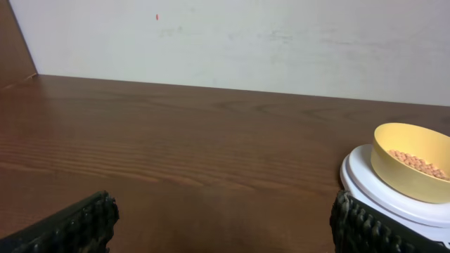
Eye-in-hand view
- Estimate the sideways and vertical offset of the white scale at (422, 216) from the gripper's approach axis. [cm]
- 22.0 centimetres right, then 13.0 centimetres down
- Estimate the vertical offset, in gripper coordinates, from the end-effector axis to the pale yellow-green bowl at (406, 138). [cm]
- 8.6 centimetres down
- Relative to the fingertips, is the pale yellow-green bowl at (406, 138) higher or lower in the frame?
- higher
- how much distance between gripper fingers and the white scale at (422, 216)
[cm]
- 27.9 centimetres
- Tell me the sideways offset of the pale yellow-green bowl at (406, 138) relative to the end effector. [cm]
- 25.9 centimetres right
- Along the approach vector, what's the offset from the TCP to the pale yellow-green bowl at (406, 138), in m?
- 0.216 metres
